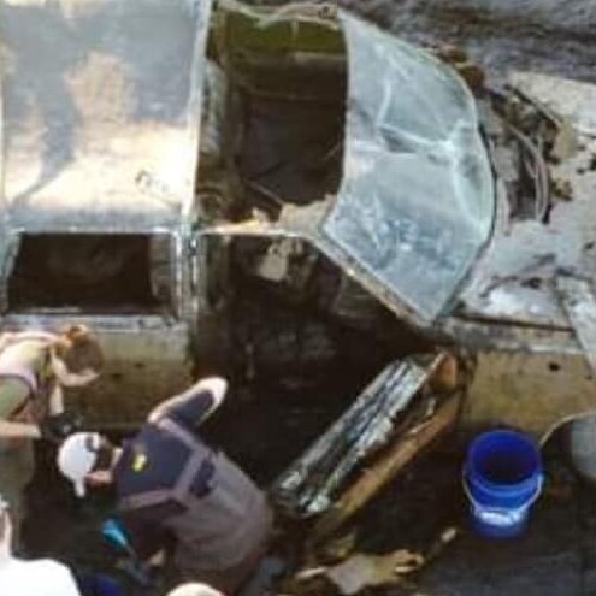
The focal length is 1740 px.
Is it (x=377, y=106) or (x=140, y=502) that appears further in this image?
(x=377, y=106)

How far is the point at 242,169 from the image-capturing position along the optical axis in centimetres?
853

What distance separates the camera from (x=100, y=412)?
7755 millimetres

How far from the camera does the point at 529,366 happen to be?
746 centimetres

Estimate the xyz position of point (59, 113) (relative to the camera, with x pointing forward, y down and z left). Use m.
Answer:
(7.61, -0.80, 1.04)

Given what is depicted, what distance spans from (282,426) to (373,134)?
1.50 meters

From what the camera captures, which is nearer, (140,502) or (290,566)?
(140,502)

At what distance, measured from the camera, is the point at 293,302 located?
793 centimetres

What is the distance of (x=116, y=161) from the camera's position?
24.5 feet

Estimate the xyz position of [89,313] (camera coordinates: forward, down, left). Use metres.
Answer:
(7.46, 0.07, 0.89)

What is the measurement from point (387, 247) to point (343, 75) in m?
1.57

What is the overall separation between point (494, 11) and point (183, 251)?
169 inches

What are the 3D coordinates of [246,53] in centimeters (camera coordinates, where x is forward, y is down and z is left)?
(876, -123, 26)

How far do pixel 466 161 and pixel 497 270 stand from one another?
67 centimetres

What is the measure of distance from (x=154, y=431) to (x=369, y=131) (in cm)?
197

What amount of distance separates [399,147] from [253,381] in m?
1.29

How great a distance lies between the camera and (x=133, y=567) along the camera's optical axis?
25.4 feet

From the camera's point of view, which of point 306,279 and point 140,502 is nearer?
point 140,502

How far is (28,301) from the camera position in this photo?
761 centimetres

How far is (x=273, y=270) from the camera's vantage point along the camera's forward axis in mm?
7765

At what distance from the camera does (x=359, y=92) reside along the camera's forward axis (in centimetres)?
794
